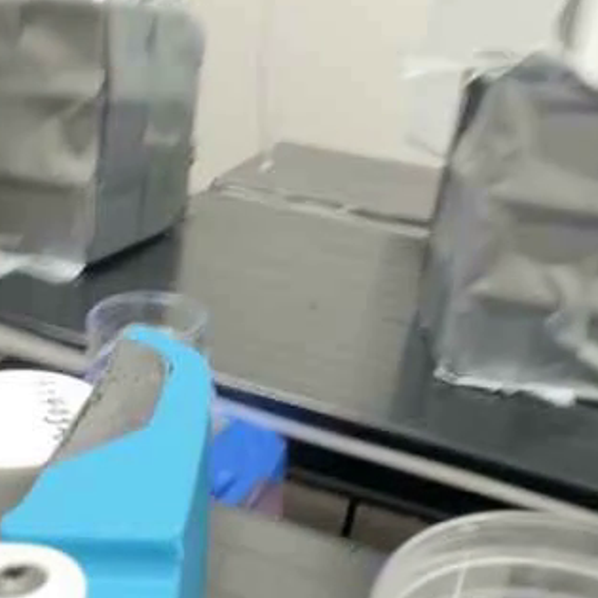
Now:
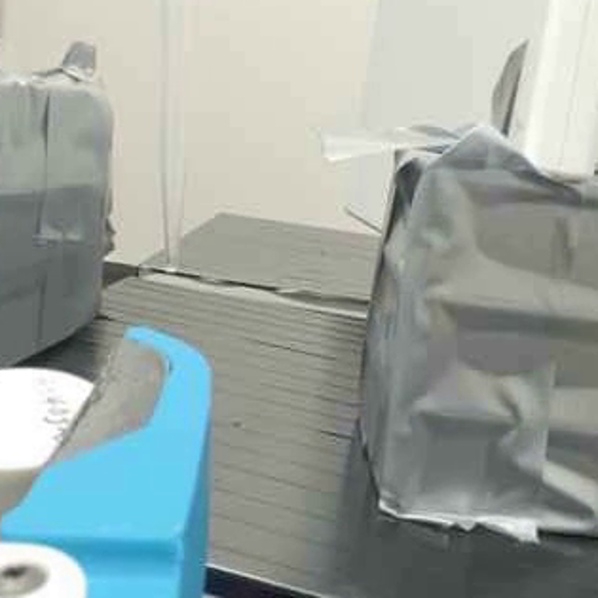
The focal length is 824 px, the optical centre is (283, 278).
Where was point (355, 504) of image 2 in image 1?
[414, 374]
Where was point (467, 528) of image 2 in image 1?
[511, 394]
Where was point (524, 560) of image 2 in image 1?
[560, 421]
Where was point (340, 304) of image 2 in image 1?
[397, 222]
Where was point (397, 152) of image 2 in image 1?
[466, 71]
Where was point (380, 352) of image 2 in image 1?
[443, 244]
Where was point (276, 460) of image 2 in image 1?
[347, 337]
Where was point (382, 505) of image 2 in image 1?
[438, 373]
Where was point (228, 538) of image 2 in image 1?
[311, 387]
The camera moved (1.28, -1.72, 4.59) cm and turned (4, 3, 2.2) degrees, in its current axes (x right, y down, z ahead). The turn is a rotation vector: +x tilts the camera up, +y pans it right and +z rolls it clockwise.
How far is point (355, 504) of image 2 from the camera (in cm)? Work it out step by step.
Same point in image 1: (414, 374)
Lens distortion: small
With the camera's turn undone = (414, 374) rotated by (-4, -3, -2.2) degrees = (376, 428)
Parallax in y = 428 − 504 = -76 px
Pixels from centre = 428 − 278 = 150 px
Depth = (focal length × move down − pixels from centre × move ahead) / parallax = (824 × (-1.72) − 150 × 4.59) / (-76) = (-1417.28 − 688.5) / (-76) = -2105.78 / (-76) = 27.7 cm
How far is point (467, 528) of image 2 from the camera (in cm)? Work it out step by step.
Same point in image 1: (511, 394)
Lens distortion: small
With the camera's turn undone = (511, 394) rotated by (-4, -3, -2.2) degrees = (473, 443)
Parallax in y = 443 − 528 = -85 px
Pixels from centre = 443 − 278 = 165 px
Depth = (focal length × move down − pixels from centre × move ahead) / parallax = (824 × (-1.72) − 165 × 4.59) / (-85) = (-1417.28 − 757.35) / (-85) = -2174.63 / (-85) = 25.6 cm
